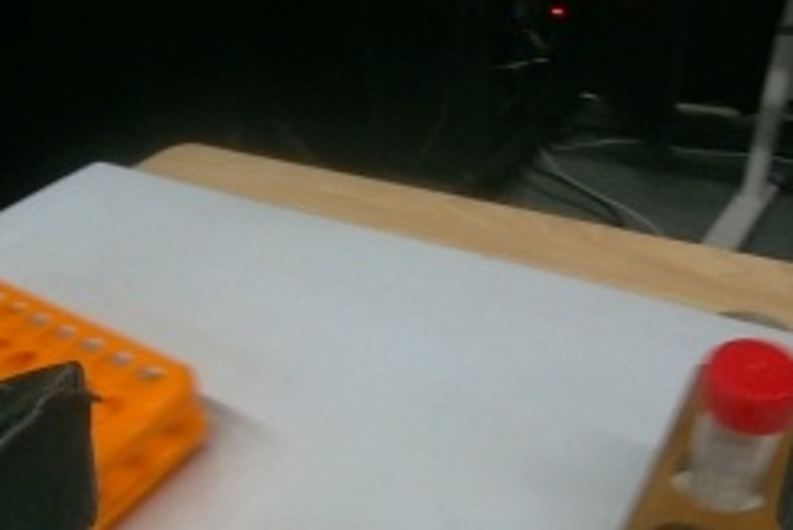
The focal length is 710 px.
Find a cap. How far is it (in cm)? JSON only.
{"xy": [752, 375], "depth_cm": 15.3}
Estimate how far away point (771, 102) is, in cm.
142.9
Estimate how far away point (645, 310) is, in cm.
38.1
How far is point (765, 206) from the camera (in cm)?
156.7
